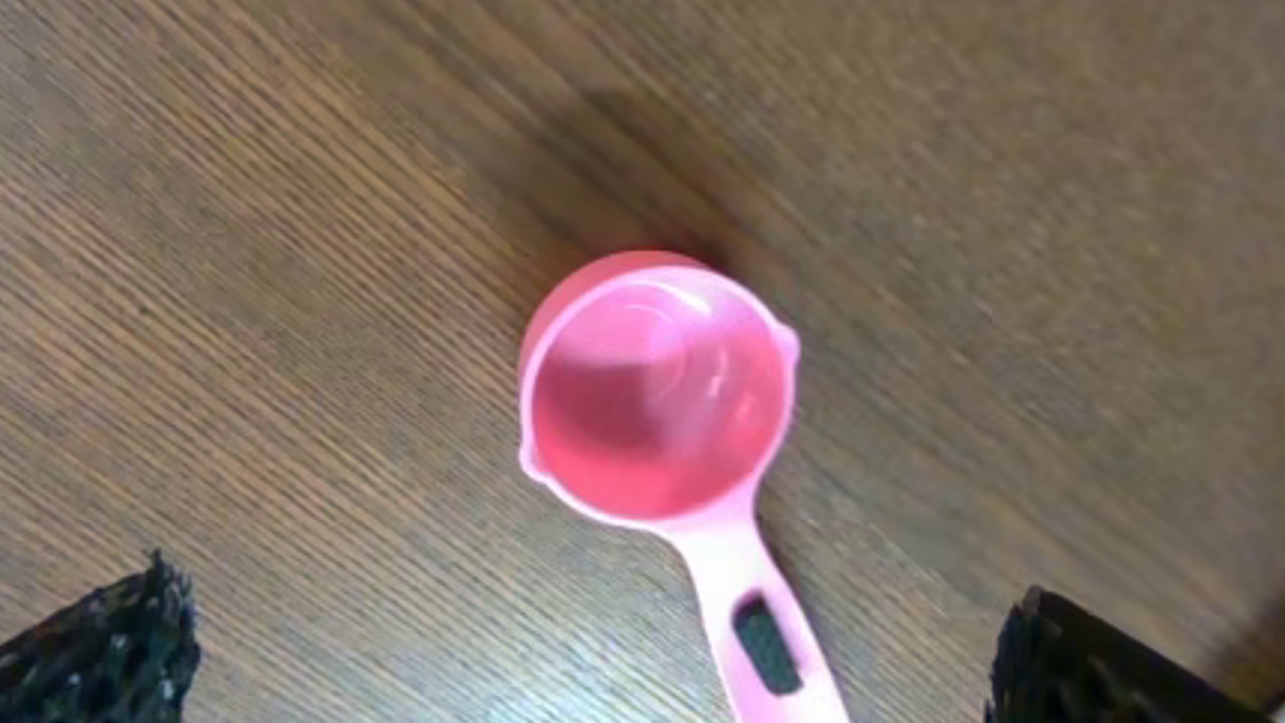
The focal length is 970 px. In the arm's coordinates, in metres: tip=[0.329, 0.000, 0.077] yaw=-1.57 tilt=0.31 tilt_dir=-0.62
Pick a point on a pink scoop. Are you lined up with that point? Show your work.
Pink scoop: at (658, 351)
Where the gripper would land: (533, 422)
Gap right in the image ≈ 0.026 m
Gap up in the image ≈ 0.005 m
Image right, in the arm's axes = (cos(yaw), sin(yaw)) = (cos(-1.57), sin(-1.57)) = (0.001, -1.000)
Image up, in the arm's axes = (-sin(yaw), cos(yaw)) = (1.000, 0.001)
Move = gap right × image right + gap up × image up = 0.026 × (0.001, -1.000) + 0.005 × (1.000, 0.001) = (0.005, -0.026) m
Target = tip + move = (0.329, 0.000) + (0.005, -0.026) = (0.334, -0.026) m
Length of the move = √(0.005² + (-0.026)²) = 0.026 m
Lined up (within 0.02 m)? 0.026 ≥ 0.02, so no
